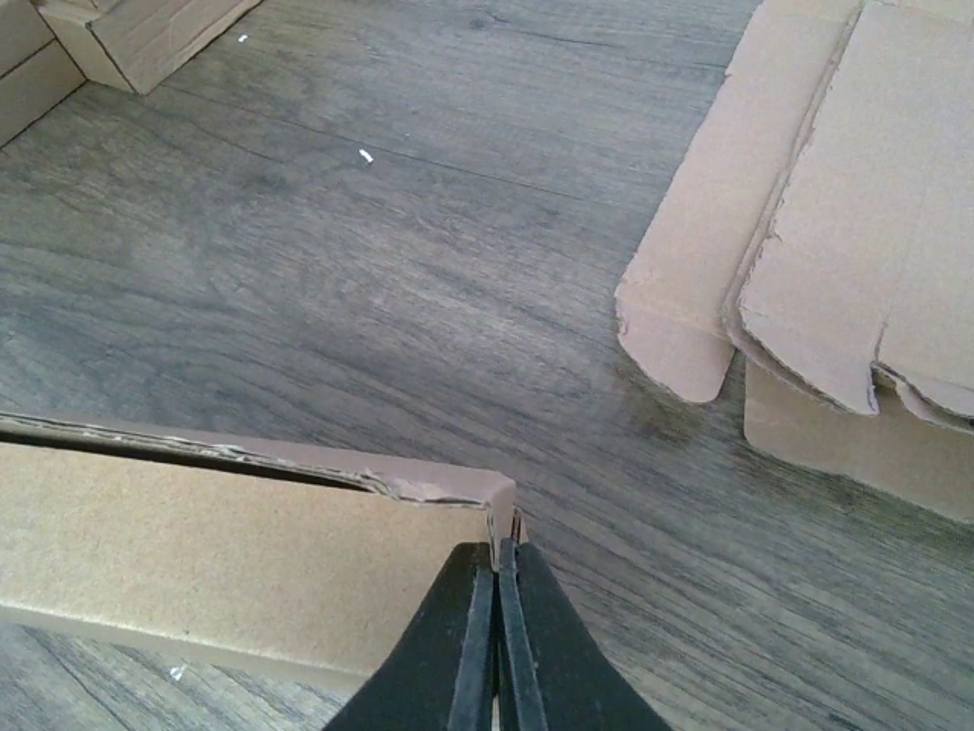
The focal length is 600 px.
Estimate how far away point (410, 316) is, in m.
0.291
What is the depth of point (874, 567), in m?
0.211
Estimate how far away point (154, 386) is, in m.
0.287
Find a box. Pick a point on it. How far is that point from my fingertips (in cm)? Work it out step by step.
Where the fingertips would meet: pixel (493, 580), depth ≈ 9.5 cm
Box: pixel (251, 555), depth ≈ 10.4 cm
Forward = object depth - fingertip depth = 10.4 - 9.5 = 0.9 cm
Right of the fingertips ≈ -4.3 cm
Down from the fingertips ≈ -0.1 cm
Total distance = √(forward² + right² + down²) = √(0.9² + (-4.3)² + (-0.1)²) = 4.4 cm
